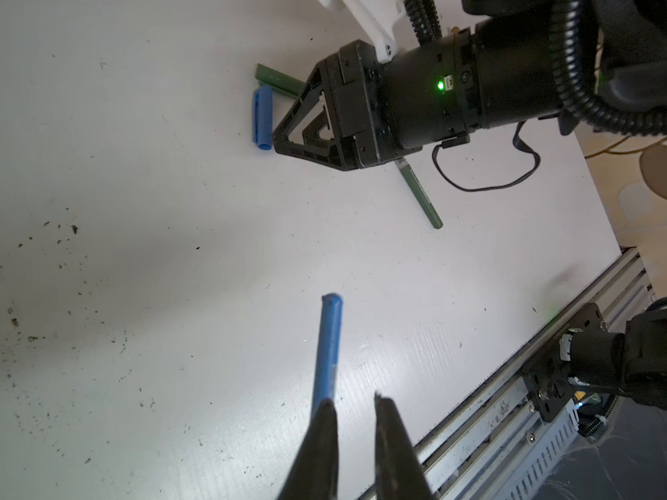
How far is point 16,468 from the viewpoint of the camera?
0.200 metres

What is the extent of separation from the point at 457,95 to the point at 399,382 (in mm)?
247

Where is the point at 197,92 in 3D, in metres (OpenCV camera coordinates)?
(-0.119, -0.131, 0.277)

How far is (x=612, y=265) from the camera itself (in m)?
0.493

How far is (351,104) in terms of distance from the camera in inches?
7.02

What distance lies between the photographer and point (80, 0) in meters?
0.255

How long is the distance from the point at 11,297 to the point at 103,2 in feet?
0.736

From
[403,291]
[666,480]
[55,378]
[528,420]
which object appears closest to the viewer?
[55,378]

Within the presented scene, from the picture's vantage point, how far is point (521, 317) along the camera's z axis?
1.255 feet

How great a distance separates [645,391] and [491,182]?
0.274 m

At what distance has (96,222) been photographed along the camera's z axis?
0.769 ft

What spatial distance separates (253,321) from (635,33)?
0.277 m

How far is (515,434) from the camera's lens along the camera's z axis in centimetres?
34.1

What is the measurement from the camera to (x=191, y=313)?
246mm

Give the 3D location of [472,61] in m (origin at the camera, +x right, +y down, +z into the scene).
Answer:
(0.077, -0.097, 0.158)

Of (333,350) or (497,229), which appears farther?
(497,229)

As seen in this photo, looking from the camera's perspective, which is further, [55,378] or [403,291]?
[403,291]
